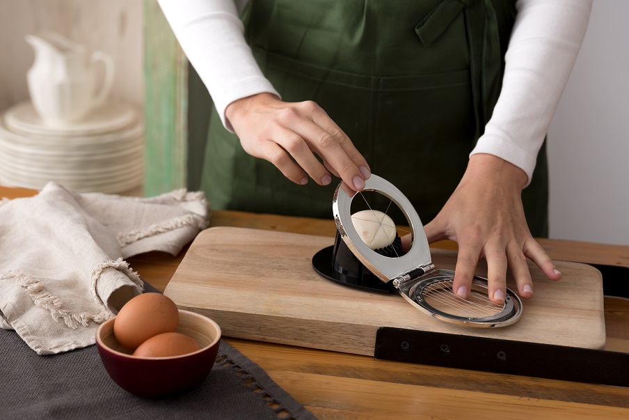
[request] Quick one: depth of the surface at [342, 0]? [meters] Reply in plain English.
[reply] The picture puts the surface at [342, 0] at a depth of 1.279 meters.
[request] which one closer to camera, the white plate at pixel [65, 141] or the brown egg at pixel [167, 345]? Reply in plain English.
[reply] Comparing how far the white plate at pixel [65, 141] and the brown egg at pixel [167, 345] are from the camera, the nearer is the brown egg.
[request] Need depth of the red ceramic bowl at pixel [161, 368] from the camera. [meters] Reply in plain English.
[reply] Relative to the camera, the red ceramic bowl at pixel [161, 368] sits at a depth of 0.874 meters.
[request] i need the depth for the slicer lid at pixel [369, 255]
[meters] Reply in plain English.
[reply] In this image, the depth of the slicer lid at pixel [369, 255] is roughly 1.040 meters.
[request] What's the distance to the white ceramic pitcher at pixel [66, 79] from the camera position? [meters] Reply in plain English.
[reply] The white ceramic pitcher at pixel [66, 79] sits 2.154 meters from the camera.
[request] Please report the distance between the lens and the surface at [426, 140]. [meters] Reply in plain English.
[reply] From where the picture was taken, the surface at [426, 140] is about 1.341 meters away.
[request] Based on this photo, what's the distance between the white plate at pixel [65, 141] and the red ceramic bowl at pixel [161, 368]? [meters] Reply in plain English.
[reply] A straight line from the white plate at pixel [65, 141] to the red ceramic bowl at pixel [161, 368] would be 1.325 meters long.
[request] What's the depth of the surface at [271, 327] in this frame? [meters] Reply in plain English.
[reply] The distance from the camera to the surface at [271, 327] is 1.010 meters.
